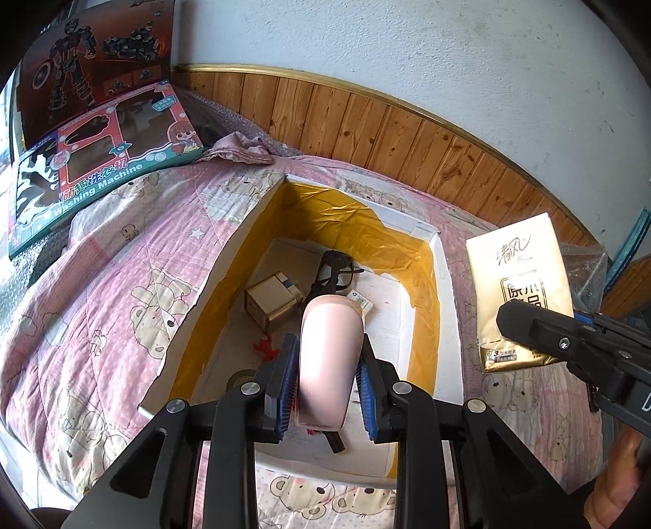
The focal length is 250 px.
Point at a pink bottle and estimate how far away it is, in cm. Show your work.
Location: (333, 326)
Edges: (299, 359), (357, 366)
Size in pixels = sqrt((357 - 299)**2 + (366 - 359)**2) = 58 px
Physical size ~ 2.2 cm
Distance from the camera = focal length * physical size / size in pixels = 250 * 2.2 / 58 = 9.5 cm
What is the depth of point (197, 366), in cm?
19.9
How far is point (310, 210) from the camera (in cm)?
33.7
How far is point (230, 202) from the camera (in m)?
0.43
